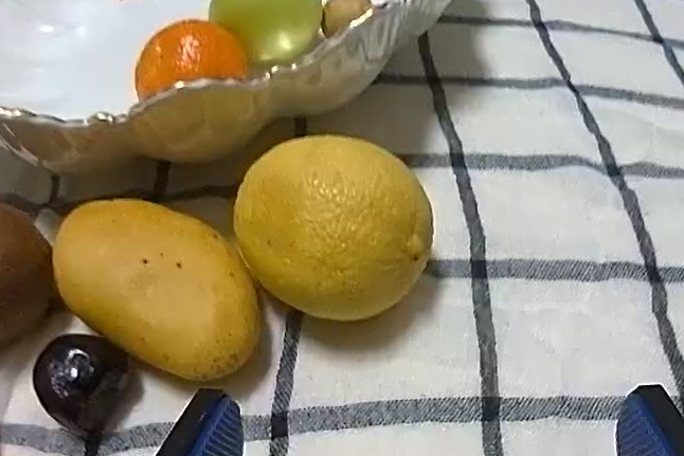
With the gripper opened to 3 cm, will the lemon at (x=333, y=217) fit between the fingers?
Answer:
no
What's the camera's distance to the dark cherry at (x=79, y=375) (cm)? Round it.
Answer:
around 17 cm
quick check: the bowl at (x=21, y=50) or the lemon at (x=333, y=217) closer to cam?
Answer:
the lemon
